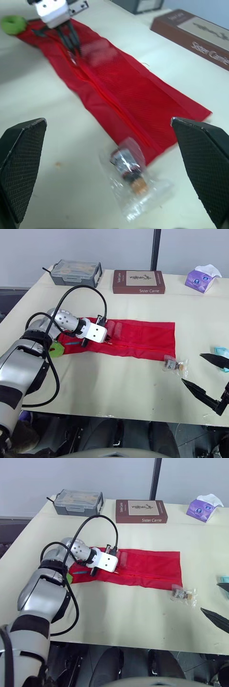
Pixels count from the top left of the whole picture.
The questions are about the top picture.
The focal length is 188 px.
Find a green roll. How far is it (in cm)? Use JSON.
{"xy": [10, 22], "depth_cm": 45.5}
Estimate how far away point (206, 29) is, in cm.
53.3
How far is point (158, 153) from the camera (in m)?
0.28
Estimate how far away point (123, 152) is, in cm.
26.4
